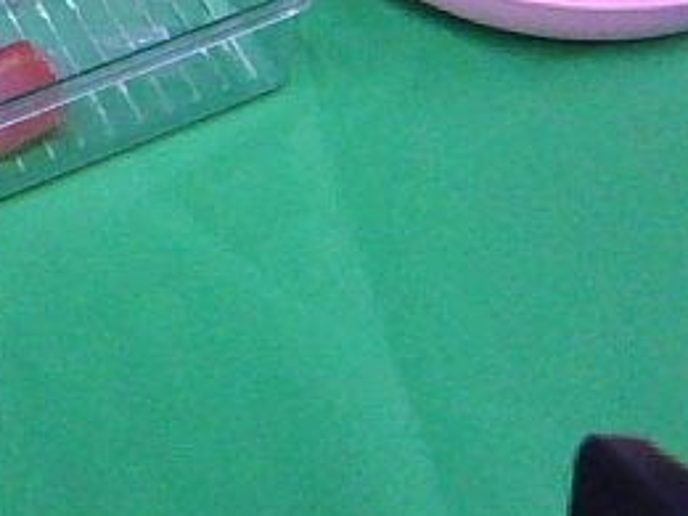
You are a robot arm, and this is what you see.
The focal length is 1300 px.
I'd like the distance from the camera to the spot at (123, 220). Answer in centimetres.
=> Roughly 41.7 centimetres.
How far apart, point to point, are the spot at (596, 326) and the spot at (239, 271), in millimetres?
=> Roughly 108 millimetres.
